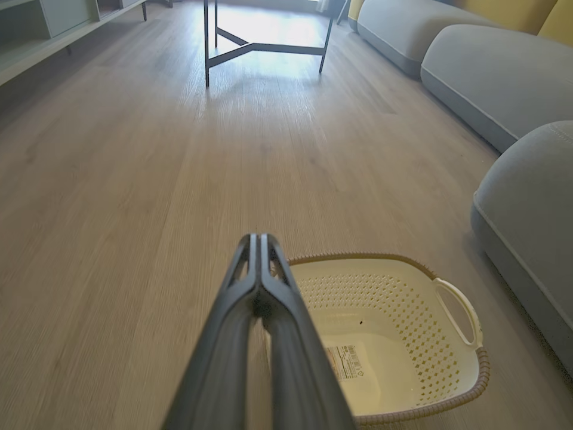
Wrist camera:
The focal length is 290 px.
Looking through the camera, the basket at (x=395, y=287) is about 20.8 inches away.
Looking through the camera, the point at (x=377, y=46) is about 82.2 inches away.
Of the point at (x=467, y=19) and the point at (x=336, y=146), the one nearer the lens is the point at (x=336, y=146).
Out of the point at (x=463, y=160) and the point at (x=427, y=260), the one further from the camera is the point at (x=463, y=160).
